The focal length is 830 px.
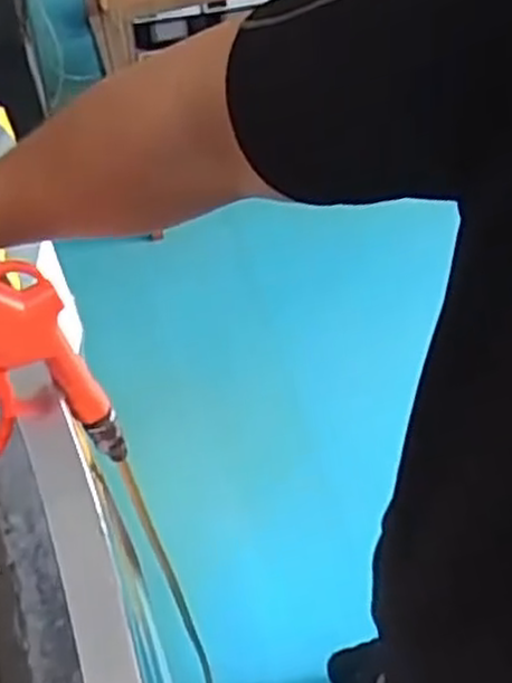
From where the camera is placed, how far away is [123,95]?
428mm

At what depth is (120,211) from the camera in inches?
18.95

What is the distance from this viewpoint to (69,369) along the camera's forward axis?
20.40 inches

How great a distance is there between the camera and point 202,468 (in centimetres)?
138.4

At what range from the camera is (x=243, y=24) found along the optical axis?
1.262 ft

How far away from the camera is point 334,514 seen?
147.3 centimetres

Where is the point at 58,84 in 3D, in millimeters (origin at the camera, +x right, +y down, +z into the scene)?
(-468, -610, 1941)

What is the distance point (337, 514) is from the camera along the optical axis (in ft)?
4.83

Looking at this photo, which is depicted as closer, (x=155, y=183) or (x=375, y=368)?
(x=155, y=183)

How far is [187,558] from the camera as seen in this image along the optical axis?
1.38 meters

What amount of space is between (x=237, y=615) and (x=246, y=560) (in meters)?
0.09

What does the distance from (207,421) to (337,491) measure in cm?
27.9

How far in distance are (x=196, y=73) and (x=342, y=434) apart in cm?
108.2

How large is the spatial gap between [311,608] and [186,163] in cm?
112.3

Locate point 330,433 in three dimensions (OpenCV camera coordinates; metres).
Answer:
(0.126, 0.155, 1.431)

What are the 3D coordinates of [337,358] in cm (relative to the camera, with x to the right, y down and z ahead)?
(13.1, 2.6, 135.9)

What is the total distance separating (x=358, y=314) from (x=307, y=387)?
15.0 cm

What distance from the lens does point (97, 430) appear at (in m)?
0.56

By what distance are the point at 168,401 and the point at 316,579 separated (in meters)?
0.41

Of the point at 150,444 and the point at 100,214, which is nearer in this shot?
the point at 100,214
